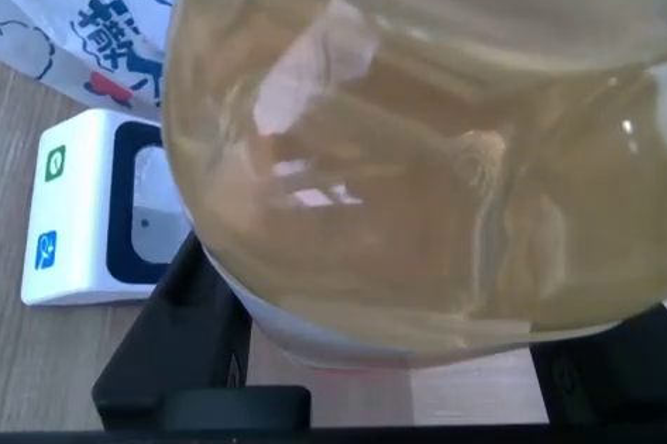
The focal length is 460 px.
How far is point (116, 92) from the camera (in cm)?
27.9
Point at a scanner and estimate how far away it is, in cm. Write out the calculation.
Pixel: (83, 224)
Opposite edges: (98, 303), (122, 113)
Apparent span = sqrt((122 - 98)^2 + (303 - 113)^2) = 192 px
Real span: about 9.4 cm
Distance from the camera = focal length * real span / apparent span = 460 * 9.4 / 192 = 22.5 cm
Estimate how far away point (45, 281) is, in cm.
20.8
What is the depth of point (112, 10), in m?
0.24
